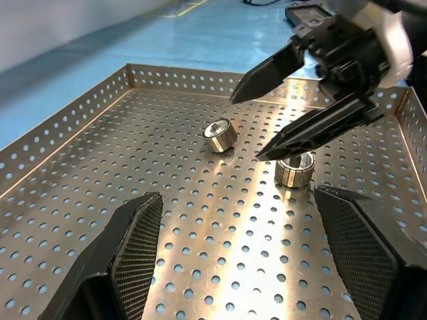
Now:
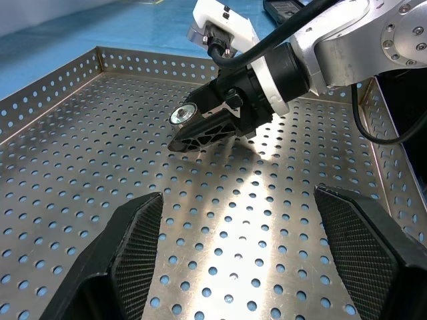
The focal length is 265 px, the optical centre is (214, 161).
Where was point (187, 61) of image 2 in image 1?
[215, 76]
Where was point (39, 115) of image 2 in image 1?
[76, 132]
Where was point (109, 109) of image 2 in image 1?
[142, 125]
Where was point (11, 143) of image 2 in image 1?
[52, 161]
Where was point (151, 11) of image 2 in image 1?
[174, 24]
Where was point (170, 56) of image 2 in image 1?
[199, 71]
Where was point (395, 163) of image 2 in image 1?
out of view
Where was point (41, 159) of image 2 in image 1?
[80, 176]
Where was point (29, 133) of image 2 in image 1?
[68, 150]
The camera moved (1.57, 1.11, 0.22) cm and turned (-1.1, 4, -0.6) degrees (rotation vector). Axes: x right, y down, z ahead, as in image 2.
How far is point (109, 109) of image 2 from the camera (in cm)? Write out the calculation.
Match in image 1: (142, 125)
Lens distortion: small
Corrected for the turn = (142, 125) rotated by (1.1, -4, 0.6) degrees = (122, 118)
Parallax in x = 122 - 109 = 13 px
Pixels from centre = 122 - 214 = -92 px
Depth = (focal length · move right - pixels from centre · move ahead) / parallax = (265 · 1.57 - (-92) · 0.22) / 13 = (416.05 - (-20.24)) / 13 = 436.29 / 13 = 33.6 cm
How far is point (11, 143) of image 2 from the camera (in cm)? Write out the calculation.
Match in image 1: (52, 161)
Lens distortion: too large to triangulate
Depth ≈ 28.4 cm
